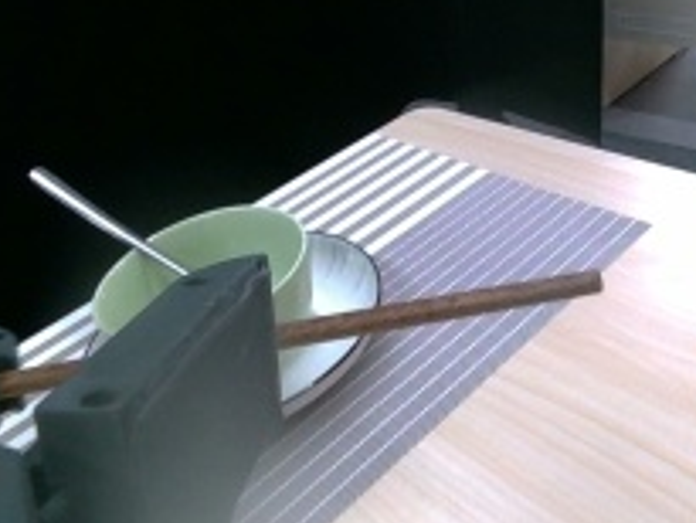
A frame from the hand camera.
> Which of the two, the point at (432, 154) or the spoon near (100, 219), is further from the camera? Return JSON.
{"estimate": "point at (432, 154)"}
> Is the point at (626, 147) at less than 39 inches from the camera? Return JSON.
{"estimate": false}
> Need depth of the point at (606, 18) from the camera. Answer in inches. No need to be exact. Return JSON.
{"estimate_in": 69}
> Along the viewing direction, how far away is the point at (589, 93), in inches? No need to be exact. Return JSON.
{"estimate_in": 60}
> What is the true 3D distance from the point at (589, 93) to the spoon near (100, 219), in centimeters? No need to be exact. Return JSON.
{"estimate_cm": 128}
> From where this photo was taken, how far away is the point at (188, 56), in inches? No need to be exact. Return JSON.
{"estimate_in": 56}
